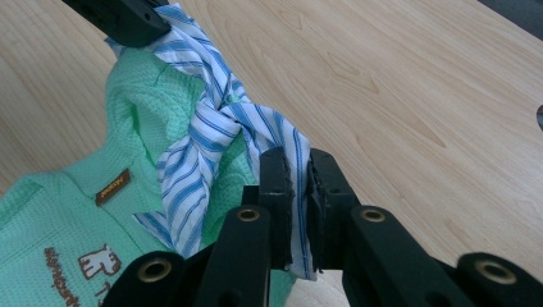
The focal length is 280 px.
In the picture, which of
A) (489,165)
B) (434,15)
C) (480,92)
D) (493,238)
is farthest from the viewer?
(434,15)

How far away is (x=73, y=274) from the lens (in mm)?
174

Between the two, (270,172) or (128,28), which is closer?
(270,172)

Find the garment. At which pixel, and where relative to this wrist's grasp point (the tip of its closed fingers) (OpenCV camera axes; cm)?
[64, 211], offset (-15.0, 3.3, 7.6)

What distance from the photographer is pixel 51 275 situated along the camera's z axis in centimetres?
17.4

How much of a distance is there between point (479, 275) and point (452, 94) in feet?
0.813

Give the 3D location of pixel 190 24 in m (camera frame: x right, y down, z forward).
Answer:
(-0.036, -0.058, 0.124)

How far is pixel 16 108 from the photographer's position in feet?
0.730

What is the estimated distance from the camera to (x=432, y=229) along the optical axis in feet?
0.656

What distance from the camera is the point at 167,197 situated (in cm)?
9.4

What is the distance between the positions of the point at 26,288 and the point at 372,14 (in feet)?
1.188

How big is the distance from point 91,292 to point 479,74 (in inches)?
14.19

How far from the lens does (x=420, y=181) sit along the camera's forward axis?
8.47 inches

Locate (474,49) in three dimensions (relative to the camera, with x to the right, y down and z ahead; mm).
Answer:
(203, -104, 276)

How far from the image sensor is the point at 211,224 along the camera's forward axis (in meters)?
0.100

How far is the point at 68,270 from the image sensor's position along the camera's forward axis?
17.5 centimetres

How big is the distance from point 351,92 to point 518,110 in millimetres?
152

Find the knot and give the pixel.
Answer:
[218, 106]

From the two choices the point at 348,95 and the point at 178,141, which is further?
the point at 348,95
